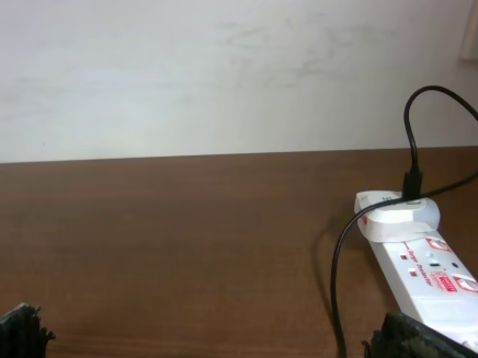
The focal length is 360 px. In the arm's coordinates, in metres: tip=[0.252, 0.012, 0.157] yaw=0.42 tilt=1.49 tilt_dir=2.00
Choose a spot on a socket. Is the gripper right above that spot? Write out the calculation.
Socket: pixel (434, 275)
Where the gripper would land: below the image
Error right in the image ≈ 0.179 m
Error up in the image ≈ 0.164 m
Image right, in the arm's axes = (cos(yaw), sin(yaw)) = (cos(0.42), sin(0.42)) = (0.913, 0.408)
Image up, in the arm's axes = (-sin(yaw), cos(yaw)) = (-0.408, 0.913)
Move = error right · image right + error up · image up = 0.179 · (0.913, 0.408) + 0.164 · (-0.408, 0.913) = (0.097, 0.223) m
New position = tip + move = (0.252, 0.012) + (0.097, 0.223) = (0.349, 0.235) m
Length of the move = √(0.097² + 0.223²) = 0.243 m
Lined up (within 0.02 m)? 0.243 ≥ 0.02, so no
